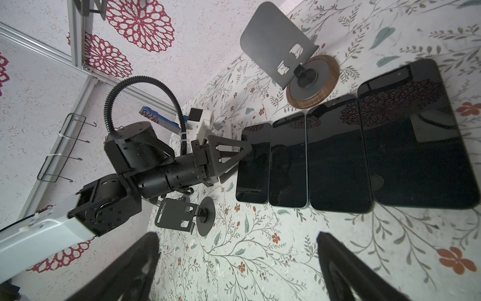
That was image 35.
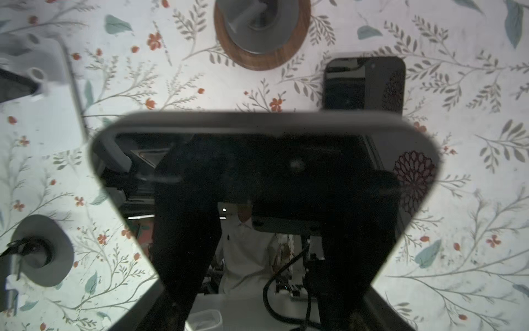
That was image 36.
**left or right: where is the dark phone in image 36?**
right

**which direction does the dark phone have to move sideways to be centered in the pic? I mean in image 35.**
left

